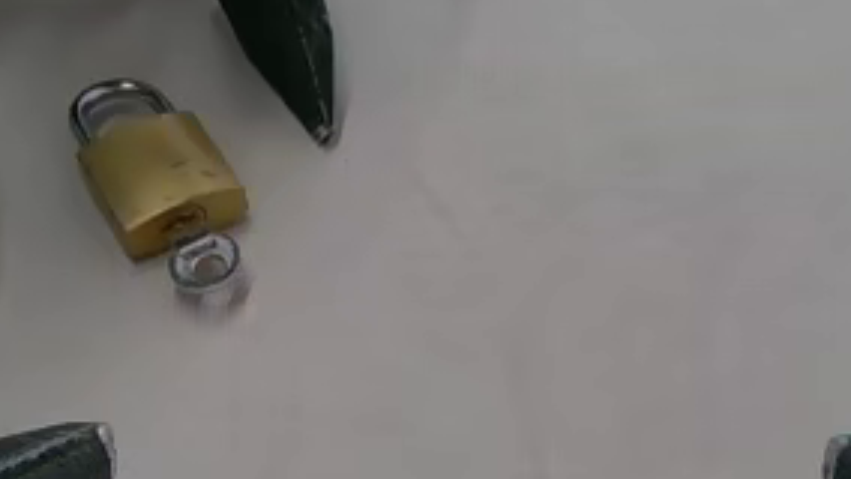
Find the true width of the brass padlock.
24mm wide.
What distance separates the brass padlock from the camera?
Roughly 211mm from the viewpoint.
